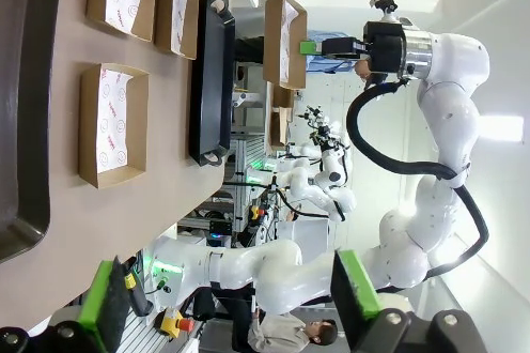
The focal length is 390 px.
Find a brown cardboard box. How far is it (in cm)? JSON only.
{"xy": [137, 86], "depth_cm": 53.7}
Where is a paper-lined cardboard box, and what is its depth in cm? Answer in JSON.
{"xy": [121, 0], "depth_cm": 49.2}
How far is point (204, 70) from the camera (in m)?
0.859
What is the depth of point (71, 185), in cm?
41.7
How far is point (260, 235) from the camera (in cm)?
273.6
